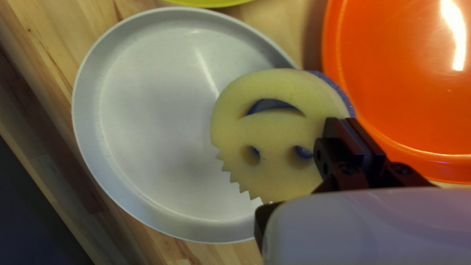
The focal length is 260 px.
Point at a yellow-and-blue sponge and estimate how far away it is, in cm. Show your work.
Location: (274, 132)
Endpoints: (246, 191), (301, 70)
Apparent size = sqrt((301 - 246)^2 + (191 - 70)^2) = 133 px
Actual size ≈ 9.1 cm
Depth = focal length * actual size / apparent size = 260 * 9.1 / 133 = 17.8 cm
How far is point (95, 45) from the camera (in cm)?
23.0
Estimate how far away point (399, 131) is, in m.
0.240
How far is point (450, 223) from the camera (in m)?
0.068
